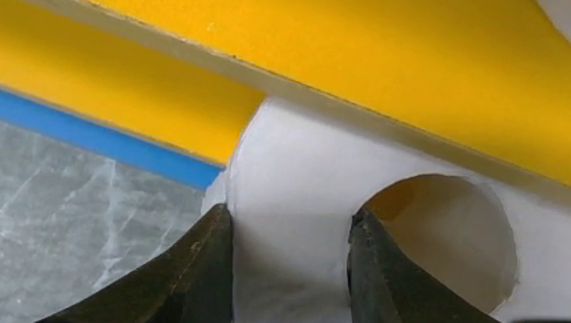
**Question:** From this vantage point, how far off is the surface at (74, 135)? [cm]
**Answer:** 35.6 cm

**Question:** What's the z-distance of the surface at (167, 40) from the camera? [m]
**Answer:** 0.106 m

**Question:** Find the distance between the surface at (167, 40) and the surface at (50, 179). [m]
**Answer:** 0.282 m

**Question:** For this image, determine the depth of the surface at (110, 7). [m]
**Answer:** 0.103 m

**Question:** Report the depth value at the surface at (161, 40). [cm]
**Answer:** 10.7 cm

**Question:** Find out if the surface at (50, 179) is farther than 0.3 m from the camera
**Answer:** yes

